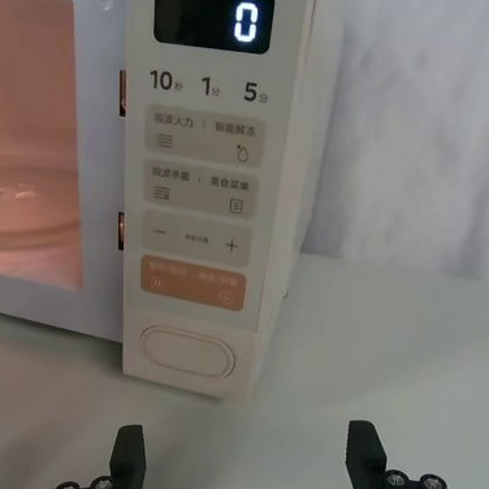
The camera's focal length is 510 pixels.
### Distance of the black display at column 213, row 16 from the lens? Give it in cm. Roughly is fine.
22cm

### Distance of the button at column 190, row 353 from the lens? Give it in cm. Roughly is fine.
30cm

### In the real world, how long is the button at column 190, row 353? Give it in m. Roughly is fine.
0.06m

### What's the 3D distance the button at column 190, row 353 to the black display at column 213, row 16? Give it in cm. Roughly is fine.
18cm

